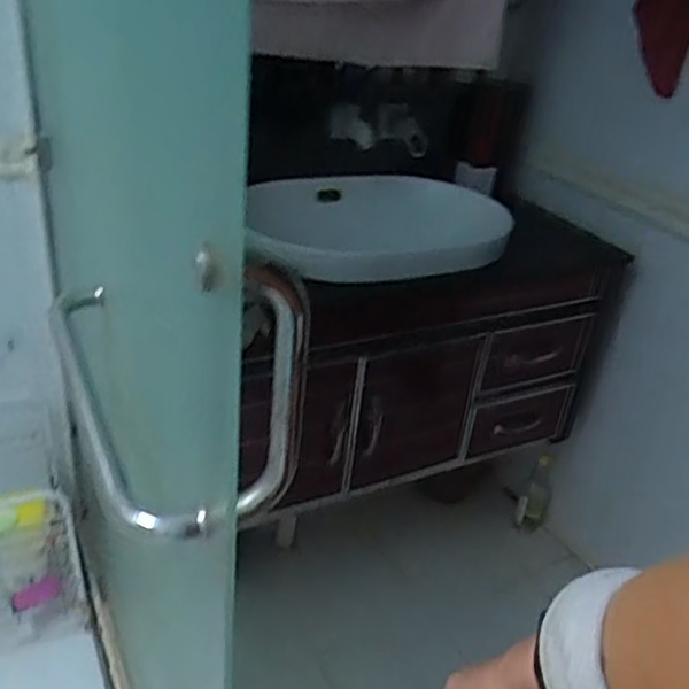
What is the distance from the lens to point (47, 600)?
145.8 centimetres

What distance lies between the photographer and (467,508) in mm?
1879

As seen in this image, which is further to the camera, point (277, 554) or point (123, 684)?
point (277, 554)

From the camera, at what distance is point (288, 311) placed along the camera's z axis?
486 millimetres

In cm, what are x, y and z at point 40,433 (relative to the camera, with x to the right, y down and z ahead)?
(-65.4, 19.2, 150.8)

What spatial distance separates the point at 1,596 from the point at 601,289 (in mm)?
1390

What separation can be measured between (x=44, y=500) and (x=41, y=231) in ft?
1.675

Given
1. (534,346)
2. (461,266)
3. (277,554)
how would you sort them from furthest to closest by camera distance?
(277,554), (534,346), (461,266)

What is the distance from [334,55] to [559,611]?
117.2 centimetres

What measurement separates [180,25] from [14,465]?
1152mm

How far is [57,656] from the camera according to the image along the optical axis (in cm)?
143.1

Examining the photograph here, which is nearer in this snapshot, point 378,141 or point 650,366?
point 378,141

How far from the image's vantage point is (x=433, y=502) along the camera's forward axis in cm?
183.9

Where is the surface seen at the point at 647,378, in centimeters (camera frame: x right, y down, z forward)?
(68.7, 7.7, 159.2)

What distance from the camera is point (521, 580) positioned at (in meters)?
1.812

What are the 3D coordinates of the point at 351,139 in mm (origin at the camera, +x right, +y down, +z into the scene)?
(15, -417, 1424)

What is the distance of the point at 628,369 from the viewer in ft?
5.179

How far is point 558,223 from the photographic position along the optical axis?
1621 millimetres

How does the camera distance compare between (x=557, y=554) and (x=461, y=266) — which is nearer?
(x=461, y=266)

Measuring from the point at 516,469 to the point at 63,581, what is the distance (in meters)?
1.035

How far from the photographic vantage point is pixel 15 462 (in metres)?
1.518

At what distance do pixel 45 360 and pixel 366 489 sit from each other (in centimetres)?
71.7

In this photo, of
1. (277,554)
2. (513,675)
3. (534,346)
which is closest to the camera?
(513,675)
